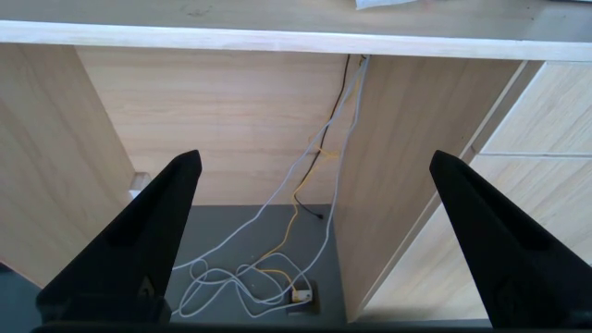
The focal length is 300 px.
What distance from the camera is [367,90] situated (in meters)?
0.786

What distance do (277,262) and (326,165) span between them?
387 mm

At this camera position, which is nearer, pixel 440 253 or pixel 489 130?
pixel 489 130

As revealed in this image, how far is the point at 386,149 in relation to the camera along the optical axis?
0.692m

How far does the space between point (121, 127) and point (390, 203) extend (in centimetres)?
81.6

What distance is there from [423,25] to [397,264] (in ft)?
1.614

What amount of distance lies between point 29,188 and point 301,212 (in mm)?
837

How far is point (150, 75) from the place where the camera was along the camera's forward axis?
2.722 ft

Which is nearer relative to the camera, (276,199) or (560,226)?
(560,226)

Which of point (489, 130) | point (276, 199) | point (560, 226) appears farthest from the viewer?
point (276, 199)

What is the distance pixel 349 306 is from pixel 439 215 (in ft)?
1.998

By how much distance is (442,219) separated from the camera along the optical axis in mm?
499

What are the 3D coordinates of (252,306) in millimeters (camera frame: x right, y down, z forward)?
(-144, 437, 1025)

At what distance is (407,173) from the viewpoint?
1.917 ft

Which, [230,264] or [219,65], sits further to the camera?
[230,264]

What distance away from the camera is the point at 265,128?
97.1 cm

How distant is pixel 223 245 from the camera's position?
114.5 cm

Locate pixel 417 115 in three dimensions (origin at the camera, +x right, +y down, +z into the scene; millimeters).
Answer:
(214, -102, 548)

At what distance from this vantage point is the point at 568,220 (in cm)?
49.9

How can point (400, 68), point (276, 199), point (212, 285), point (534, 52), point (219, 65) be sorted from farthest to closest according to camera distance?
point (276, 199) > point (212, 285) > point (219, 65) > point (400, 68) > point (534, 52)

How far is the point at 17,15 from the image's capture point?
240 mm

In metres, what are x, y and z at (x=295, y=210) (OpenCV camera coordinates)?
(-0.001, 0.148, 1.246)

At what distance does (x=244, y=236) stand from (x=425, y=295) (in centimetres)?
65.5
